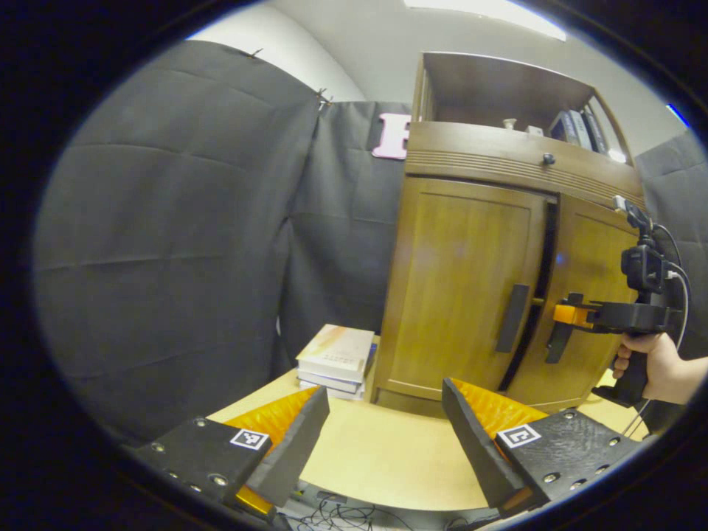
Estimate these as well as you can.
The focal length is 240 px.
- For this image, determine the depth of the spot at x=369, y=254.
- Close to 1029 mm.
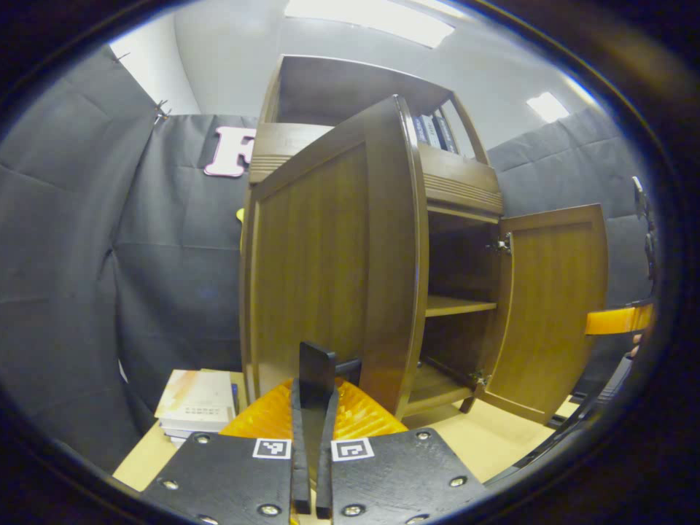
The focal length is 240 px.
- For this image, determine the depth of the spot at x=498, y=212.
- Close to 490 mm.
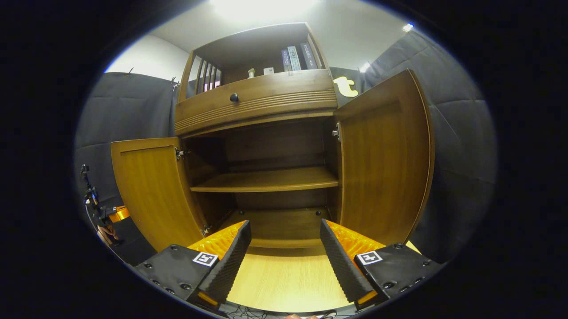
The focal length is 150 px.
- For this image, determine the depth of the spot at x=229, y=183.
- Close to 561 mm.
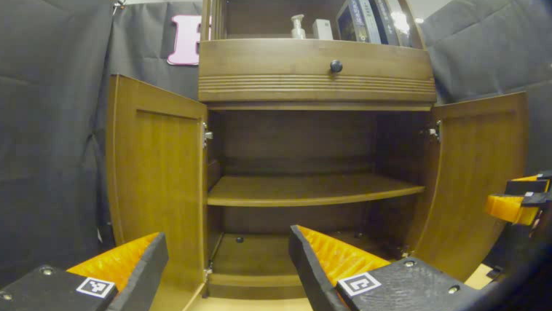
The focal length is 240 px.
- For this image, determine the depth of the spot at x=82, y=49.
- Close to 651 mm.
